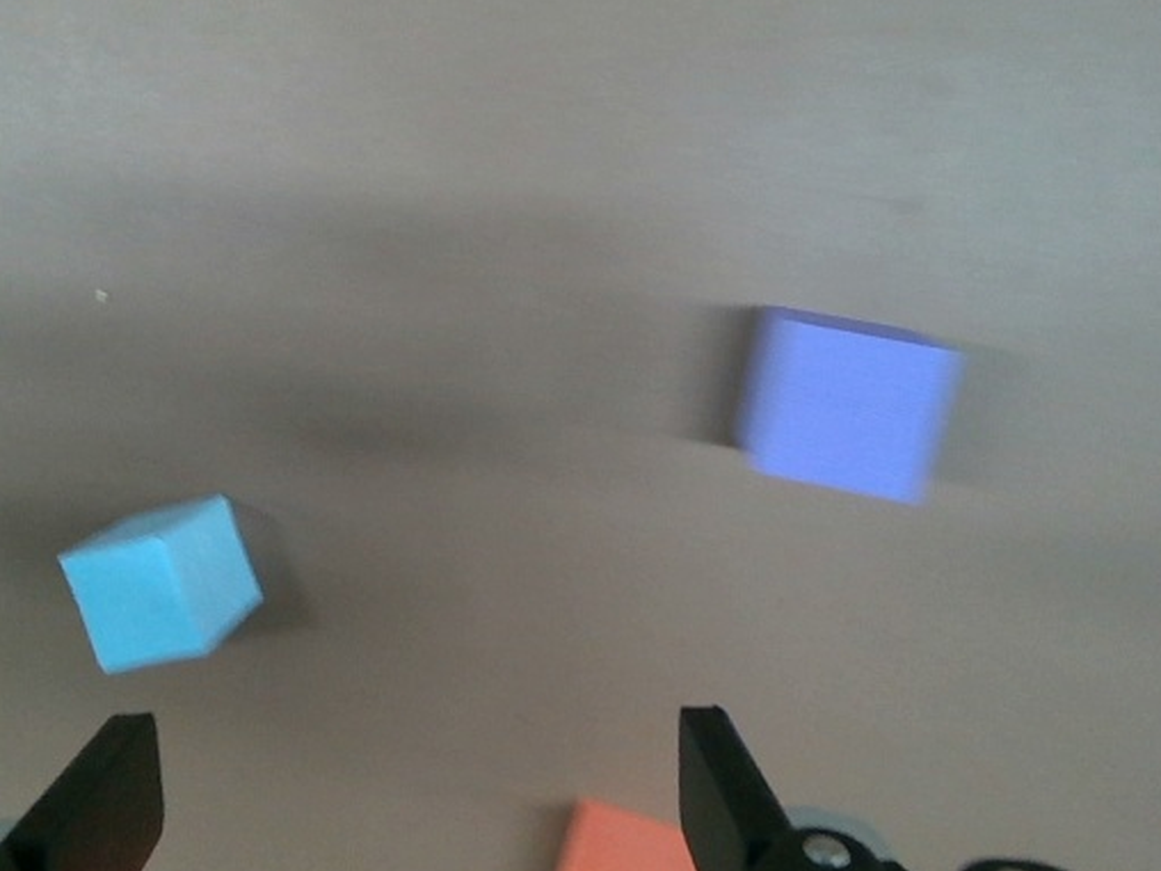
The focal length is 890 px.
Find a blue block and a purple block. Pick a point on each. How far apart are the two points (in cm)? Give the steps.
Blue block: at (161, 584), depth ≈ 39.5 cm
Purple block: at (846, 403), depth ≈ 32.5 cm
Gap across the image ≈ 28.9 cm
Depth gap = 39.5 - 32.5 = 7.0 cm
Straight-line distance = √(gap across the image² + depth gap²) = √(28.9² + 7.0²) = 29.7 cm
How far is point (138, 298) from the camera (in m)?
0.444
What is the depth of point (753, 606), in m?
0.414
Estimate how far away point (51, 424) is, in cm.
47.1
